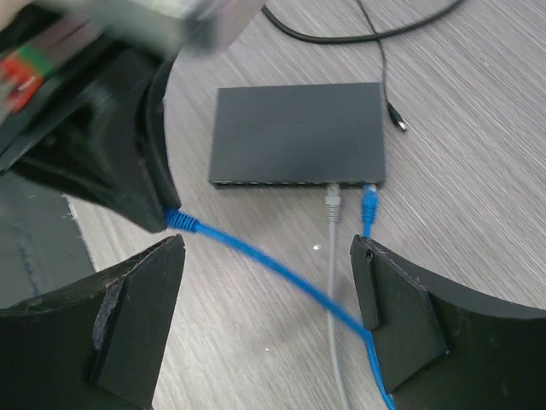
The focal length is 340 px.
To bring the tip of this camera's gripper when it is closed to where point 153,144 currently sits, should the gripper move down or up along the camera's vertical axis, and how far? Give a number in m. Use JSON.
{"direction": "up", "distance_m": 0.045}

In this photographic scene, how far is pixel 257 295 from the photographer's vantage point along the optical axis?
11.57 inches

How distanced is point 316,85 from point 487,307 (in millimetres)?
284

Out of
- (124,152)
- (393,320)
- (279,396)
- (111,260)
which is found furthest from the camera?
(111,260)

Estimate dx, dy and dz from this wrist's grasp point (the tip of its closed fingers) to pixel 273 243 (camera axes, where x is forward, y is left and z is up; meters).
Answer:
(0.156, -0.002, -0.017)

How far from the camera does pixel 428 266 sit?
0.284 m

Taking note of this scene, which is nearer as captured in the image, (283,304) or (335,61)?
(283,304)

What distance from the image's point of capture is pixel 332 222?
293 millimetres

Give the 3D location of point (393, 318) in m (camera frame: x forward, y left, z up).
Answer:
(0.100, -0.036, -0.034)

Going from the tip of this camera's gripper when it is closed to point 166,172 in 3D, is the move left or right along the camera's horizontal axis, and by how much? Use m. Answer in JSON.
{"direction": "left", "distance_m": 0.052}

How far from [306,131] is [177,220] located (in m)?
0.163

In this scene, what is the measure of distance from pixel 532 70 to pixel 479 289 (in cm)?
22.4

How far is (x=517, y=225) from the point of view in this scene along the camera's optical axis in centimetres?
28.5

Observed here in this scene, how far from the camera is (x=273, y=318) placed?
11.31 inches

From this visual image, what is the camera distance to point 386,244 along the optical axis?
293 millimetres

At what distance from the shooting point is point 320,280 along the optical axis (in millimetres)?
292

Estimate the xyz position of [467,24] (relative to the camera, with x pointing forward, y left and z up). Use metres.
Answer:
(0.348, -0.203, 0.190)

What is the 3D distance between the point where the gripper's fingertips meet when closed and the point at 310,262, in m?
0.155

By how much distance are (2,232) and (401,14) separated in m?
0.480

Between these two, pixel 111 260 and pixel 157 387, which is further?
pixel 111 260

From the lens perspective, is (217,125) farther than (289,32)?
No

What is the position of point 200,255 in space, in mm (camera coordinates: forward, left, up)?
(310, 68, -47)

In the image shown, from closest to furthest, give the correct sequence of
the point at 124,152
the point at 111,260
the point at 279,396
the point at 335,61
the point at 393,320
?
the point at 393,320
the point at 124,152
the point at 279,396
the point at 111,260
the point at 335,61

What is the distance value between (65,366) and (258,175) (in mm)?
243

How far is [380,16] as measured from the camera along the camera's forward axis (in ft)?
1.191

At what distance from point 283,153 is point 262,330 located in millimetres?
156

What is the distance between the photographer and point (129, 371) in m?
0.093
